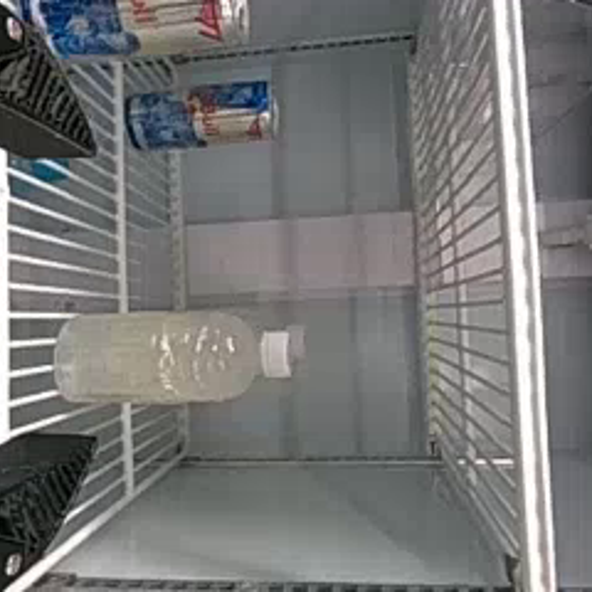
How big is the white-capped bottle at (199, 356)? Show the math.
Physical span ~ 15.7 cm
Edges: (54, 361), (301, 354)
Span in the image = sqrt((301 - 54)**2 + (361 - 354)**2) = 247 px
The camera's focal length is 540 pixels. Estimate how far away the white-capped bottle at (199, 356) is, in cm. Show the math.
Depth = focal length * physical span / span in the image = 540 * 15.7 / 247 = 34.3 cm
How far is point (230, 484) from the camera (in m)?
0.519
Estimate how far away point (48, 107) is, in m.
0.149
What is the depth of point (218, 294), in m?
0.623
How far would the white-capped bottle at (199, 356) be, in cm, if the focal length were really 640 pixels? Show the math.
Depth = focal length * physical span / span in the image = 640 * 15.7 / 247 = 40.7 cm
